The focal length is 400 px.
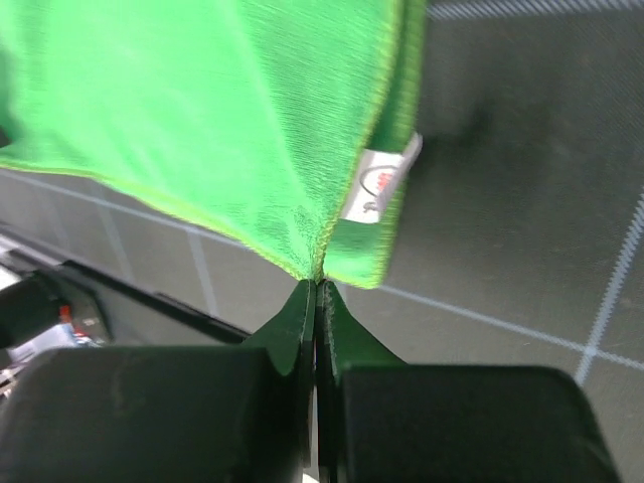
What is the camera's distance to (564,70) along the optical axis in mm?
106

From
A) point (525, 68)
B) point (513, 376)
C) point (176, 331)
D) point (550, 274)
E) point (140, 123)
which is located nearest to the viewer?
point (513, 376)

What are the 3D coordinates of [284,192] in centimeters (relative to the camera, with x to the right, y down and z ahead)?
(-1.7, -2.1, 17.4)

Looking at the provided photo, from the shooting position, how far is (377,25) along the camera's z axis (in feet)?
0.406

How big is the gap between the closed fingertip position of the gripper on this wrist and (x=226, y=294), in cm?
12.6

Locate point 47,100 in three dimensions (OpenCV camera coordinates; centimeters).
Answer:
(-17.4, -8.9, 24.6)

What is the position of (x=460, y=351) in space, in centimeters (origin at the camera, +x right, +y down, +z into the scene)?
(6.0, 4.9, 17.3)

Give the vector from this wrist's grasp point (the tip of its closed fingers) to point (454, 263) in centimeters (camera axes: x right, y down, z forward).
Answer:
(5.4, -0.9, 0.4)

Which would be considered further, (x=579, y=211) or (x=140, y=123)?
(x=140, y=123)

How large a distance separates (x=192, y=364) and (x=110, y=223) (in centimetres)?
31.6

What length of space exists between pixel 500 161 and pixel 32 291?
0.474 metres

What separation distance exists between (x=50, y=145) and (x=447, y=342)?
274 millimetres

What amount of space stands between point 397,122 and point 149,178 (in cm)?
15.4

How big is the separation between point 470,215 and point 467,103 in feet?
0.129

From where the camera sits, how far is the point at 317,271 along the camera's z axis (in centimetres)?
14.3

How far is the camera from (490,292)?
0.151 metres

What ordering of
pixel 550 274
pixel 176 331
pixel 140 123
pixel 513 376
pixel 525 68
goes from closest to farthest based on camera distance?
pixel 513 376, pixel 525 68, pixel 550 274, pixel 140 123, pixel 176 331

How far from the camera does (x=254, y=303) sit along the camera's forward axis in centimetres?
24.6

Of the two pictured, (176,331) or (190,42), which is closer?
(190,42)

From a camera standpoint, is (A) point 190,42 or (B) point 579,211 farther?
(A) point 190,42

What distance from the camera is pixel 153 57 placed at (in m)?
0.183

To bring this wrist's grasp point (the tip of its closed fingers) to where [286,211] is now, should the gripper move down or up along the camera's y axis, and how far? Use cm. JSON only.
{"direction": "up", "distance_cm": 3.1}

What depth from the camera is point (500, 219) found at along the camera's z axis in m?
0.135

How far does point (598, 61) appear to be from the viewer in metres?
0.101

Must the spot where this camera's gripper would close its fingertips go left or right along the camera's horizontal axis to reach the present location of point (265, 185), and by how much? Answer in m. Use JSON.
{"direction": "left", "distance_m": 0.024}

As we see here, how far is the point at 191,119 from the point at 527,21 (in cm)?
14.4

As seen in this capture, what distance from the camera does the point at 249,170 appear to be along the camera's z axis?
18.3 cm
